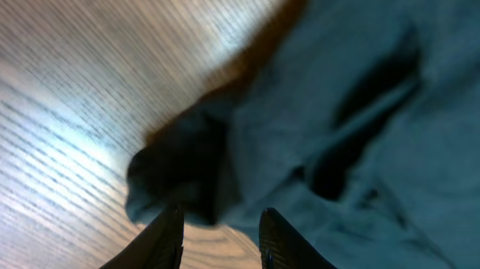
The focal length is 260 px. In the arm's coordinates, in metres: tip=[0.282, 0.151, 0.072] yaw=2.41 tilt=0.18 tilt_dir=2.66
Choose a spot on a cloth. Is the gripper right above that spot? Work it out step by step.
Cloth: at (343, 144)
Going straight down, the gripper lands at: (200, 127)
Gap right in the image ≈ 0.100 m
Gap up in the image ≈ -0.015 m
Image right, in the arm's axes = (cos(yaw), sin(yaw)) = (cos(2.41), sin(2.41)) = (-0.744, 0.668)
Image up, in the arm's axes = (-sin(yaw), cos(yaw)) = (-0.668, -0.744)
Move = gap right · image right + gap up · image up = 0.100 · (-0.744, 0.668) + (-0.015) · (-0.668, -0.744) = (-0.064, 0.078) m
Target = tip + move = (0.282, 0.151) + (-0.064, 0.078) = (0.218, 0.229) m
Length of the move = √((-0.064)² + 0.078²) = 0.101 m
Lined up (within 0.02 m)? 0.101 ≥ 0.02, so no
